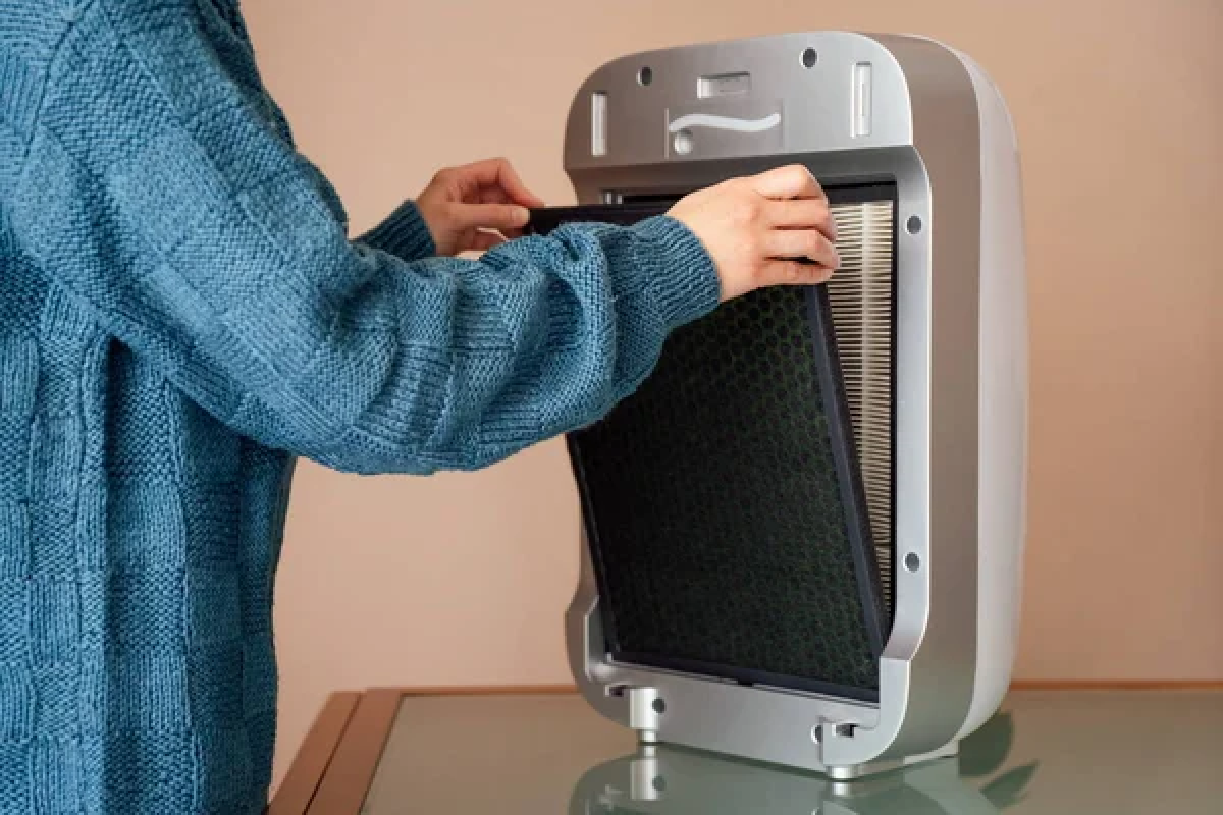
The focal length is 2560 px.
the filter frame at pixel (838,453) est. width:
0.23 m
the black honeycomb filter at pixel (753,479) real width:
0.24 m
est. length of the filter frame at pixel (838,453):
0.36 m
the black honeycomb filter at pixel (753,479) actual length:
0.37 m
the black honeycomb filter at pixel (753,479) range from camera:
1.88 m
